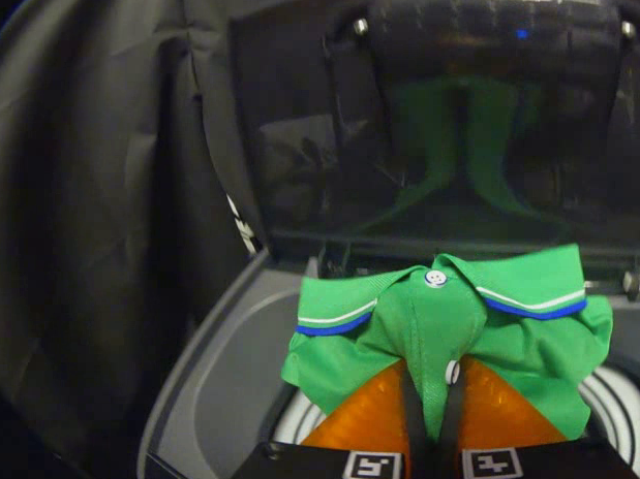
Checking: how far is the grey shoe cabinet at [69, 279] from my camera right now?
I can't find the grey shoe cabinet in this picture.
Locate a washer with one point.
[218, 380]
